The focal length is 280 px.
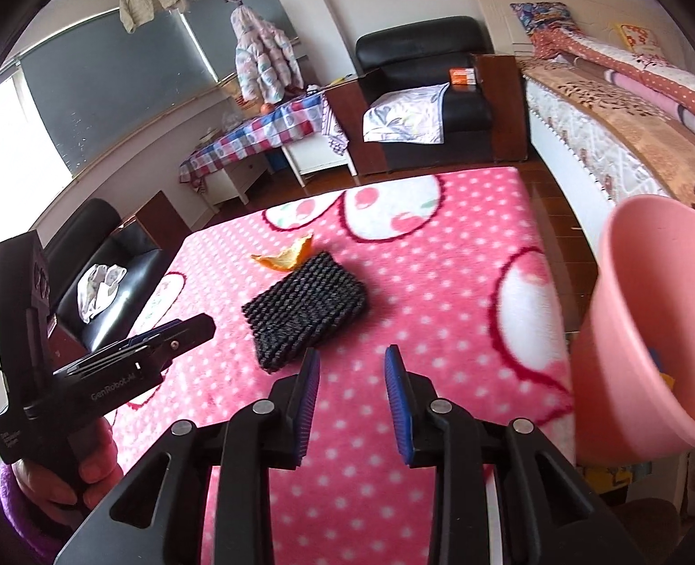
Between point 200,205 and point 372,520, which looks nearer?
point 372,520

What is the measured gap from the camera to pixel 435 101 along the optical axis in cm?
98.0

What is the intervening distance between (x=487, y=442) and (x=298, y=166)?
1.72 meters

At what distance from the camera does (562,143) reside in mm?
600

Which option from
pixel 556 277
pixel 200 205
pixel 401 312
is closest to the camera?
pixel 401 312

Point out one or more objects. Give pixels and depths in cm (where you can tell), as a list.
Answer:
- pink bin (652, 329)
- orange peel (287, 259): 28.1 cm
- black chair (102, 275)

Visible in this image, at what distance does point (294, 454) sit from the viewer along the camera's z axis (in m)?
0.06

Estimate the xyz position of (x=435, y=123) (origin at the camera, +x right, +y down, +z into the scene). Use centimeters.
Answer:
(37.8, -68.5, 101.0)

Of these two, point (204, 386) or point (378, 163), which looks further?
point (378, 163)

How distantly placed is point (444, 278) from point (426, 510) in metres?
0.16

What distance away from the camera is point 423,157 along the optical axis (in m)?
1.19

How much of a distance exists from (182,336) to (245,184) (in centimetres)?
198.0

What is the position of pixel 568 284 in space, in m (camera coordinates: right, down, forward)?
(0.636, 0.005, 0.613)

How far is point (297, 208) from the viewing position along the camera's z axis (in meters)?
0.34

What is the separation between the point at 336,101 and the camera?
1114mm

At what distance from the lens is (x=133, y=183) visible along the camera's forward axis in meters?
1.34

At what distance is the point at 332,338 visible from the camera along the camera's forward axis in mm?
201

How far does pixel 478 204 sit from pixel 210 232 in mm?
392
